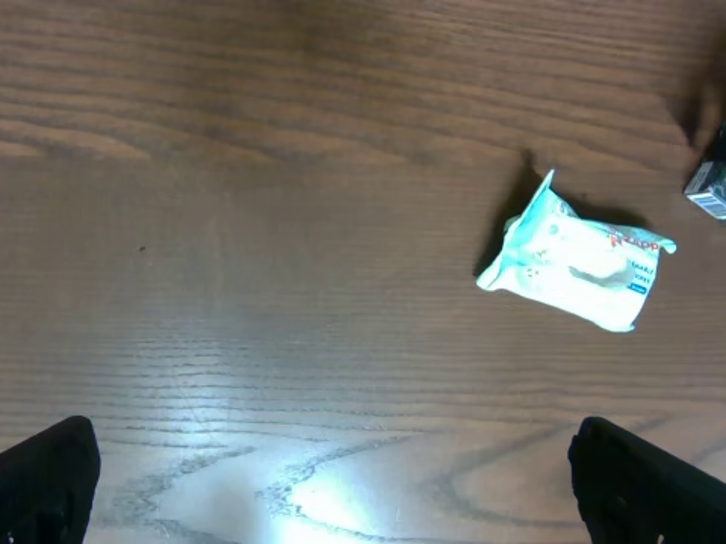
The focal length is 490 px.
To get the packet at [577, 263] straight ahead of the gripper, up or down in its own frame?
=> The gripper should go down.
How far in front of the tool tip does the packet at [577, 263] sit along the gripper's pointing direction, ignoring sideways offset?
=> Roughly 208 mm.
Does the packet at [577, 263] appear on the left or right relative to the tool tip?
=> Pretty sure it's right.
